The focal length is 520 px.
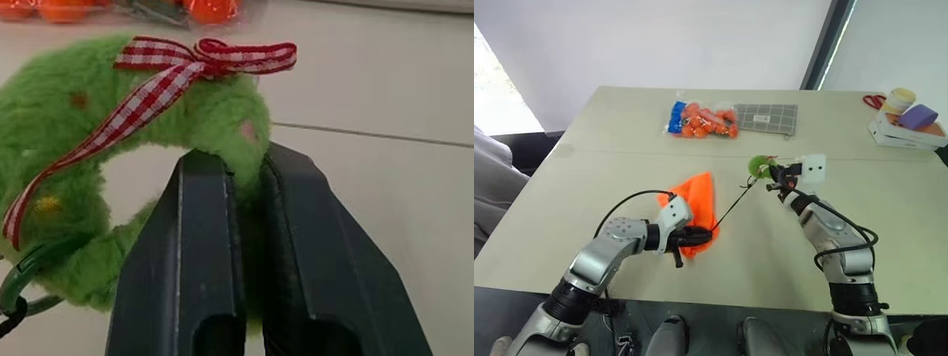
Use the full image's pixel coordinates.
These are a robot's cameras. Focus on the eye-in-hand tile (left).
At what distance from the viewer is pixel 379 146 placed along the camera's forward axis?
0.735ft

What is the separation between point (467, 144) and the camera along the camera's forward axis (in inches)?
8.70

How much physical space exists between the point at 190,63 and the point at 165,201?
29mm

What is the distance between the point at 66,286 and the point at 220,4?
0.768 feet

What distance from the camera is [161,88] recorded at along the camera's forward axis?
0.301 ft

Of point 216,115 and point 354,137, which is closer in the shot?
point 216,115

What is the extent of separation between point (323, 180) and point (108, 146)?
0.043m

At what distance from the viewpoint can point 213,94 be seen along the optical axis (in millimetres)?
91

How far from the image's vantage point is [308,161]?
0.283ft

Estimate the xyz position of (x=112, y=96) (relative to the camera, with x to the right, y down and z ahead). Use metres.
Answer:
(-0.025, -0.016, 0.102)

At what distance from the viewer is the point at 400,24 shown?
29.3cm

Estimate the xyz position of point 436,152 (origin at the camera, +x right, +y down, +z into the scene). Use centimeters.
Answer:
(8.0, -1.1, 21.9)

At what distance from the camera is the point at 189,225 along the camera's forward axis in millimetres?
67

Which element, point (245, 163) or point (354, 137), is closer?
point (245, 163)

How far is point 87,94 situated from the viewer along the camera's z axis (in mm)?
101

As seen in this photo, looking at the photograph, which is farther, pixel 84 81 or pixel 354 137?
pixel 354 137
